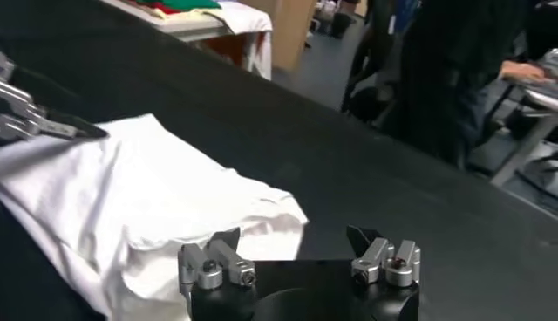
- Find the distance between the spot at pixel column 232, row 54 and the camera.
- 52.2 in
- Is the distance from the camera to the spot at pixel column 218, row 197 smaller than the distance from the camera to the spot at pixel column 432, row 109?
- yes
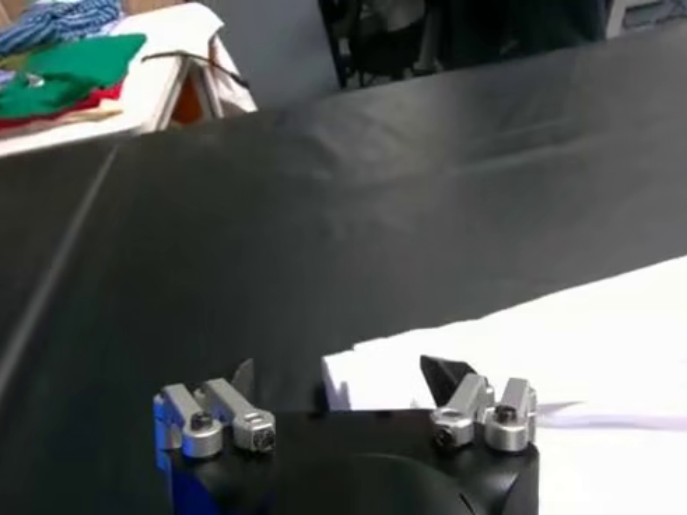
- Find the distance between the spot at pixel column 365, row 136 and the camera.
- 20.5 in
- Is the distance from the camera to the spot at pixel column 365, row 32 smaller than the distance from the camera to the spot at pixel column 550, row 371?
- no
